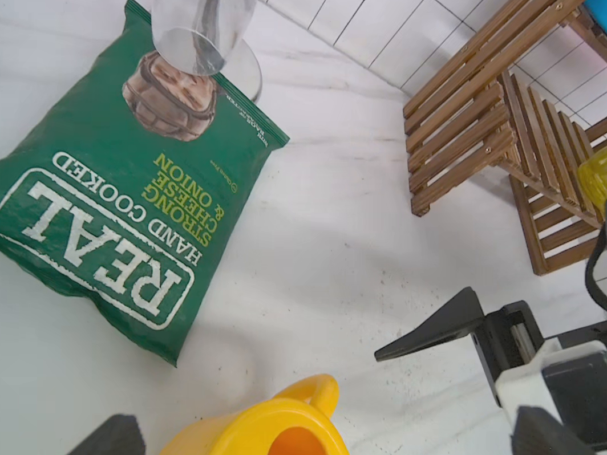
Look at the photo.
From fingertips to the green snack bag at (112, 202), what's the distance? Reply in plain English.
From the end effector fingertips to the green snack bag at (112, 202) it is 23.7 centimeters.
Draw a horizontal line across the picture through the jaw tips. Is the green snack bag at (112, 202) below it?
No.
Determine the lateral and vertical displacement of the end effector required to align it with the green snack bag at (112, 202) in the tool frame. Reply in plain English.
The in-plane displacement from the gripper axis to the green snack bag at (112, 202) amounts to 14.3 centimeters to the left and 3.2 centimeters down.
